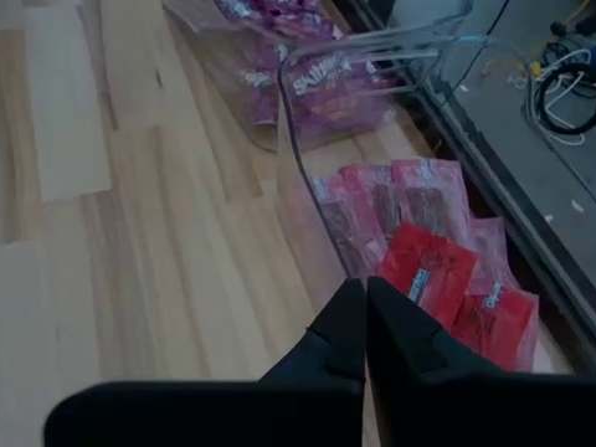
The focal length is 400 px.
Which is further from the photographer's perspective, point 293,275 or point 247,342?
point 293,275

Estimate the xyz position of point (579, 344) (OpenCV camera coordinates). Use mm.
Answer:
(184, 79, 254)

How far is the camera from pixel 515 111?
1.753 meters

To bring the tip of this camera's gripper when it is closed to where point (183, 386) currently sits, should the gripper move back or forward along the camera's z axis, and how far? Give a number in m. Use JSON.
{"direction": "back", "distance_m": 0.072}

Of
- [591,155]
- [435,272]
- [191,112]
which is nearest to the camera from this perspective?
[435,272]

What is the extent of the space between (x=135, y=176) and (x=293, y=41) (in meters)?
0.187

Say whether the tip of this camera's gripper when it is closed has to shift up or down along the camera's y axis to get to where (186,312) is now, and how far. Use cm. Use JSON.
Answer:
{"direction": "down", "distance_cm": 3.3}

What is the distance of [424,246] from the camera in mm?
256

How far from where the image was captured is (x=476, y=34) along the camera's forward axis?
201.8 centimetres

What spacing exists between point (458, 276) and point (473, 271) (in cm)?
1.4

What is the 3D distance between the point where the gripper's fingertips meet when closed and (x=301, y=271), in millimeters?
158

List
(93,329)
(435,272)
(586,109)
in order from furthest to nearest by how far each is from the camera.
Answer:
(586,109) > (435,272) > (93,329)

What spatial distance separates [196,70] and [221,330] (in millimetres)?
225

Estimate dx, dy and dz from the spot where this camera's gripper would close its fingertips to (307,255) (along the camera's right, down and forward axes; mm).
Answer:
(-9, 2, 164)

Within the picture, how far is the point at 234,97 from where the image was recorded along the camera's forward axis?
0.338 metres

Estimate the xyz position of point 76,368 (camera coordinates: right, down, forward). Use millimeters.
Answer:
(-116, 76, 215)

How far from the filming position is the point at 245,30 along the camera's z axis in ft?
1.224

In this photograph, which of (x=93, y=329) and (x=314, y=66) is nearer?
(x=93, y=329)

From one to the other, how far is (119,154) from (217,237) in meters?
0.096

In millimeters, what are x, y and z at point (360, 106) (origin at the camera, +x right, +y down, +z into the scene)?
(53, -99, 339)

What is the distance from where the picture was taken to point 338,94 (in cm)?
33.3

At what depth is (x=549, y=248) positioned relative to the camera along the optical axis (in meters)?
0.290

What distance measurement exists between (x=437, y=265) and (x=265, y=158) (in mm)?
148

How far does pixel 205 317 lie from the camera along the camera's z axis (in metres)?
0.240

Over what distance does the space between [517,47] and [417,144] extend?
214.1cm

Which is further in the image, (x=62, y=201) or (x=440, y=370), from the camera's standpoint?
(x=62, y=201)

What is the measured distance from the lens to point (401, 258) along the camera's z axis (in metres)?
0.256
